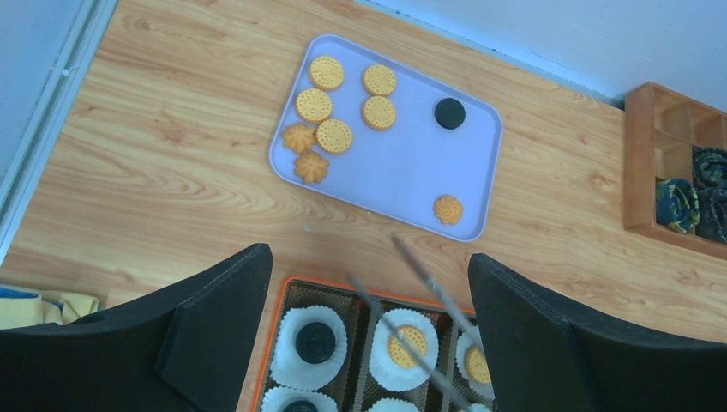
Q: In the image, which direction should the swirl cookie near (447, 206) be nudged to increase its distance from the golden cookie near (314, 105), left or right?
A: Right.
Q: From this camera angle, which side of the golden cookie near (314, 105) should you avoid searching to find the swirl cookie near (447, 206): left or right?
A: Left.
